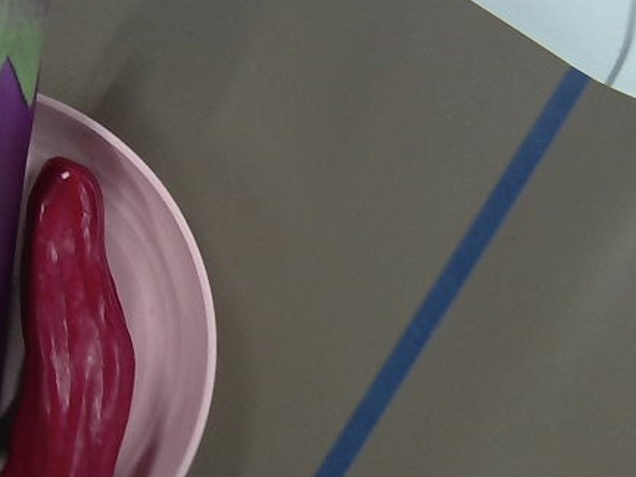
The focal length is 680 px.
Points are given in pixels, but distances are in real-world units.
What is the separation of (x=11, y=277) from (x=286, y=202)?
11.5 centimetres

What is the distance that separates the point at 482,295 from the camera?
0.304 metres

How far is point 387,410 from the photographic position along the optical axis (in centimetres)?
29.6

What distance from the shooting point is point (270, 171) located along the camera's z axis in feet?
0.967

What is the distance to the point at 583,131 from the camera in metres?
0.314

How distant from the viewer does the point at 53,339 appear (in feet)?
0.798

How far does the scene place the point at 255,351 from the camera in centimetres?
29.0

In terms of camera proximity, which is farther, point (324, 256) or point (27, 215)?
point (324, 256)

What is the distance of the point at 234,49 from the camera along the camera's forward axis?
0.296 metres

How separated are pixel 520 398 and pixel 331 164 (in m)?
0.130

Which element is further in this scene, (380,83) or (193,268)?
(380,83)

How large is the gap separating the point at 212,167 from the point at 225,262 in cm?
4.2

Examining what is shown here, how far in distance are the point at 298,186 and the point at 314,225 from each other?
0.061ft

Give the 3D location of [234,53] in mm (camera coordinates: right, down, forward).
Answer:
(-36, -81, 296)

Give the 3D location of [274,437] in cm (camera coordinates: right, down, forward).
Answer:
(-1.8, 8.4, 29.0)

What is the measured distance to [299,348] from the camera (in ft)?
0.961

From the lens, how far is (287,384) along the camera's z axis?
0.291 m

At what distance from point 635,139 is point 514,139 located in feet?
0.184

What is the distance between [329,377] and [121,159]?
125mm

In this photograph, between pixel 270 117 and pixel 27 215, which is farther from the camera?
pixel 270 117

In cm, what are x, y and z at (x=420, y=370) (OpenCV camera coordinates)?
(4.4, 5.7, 29.9)
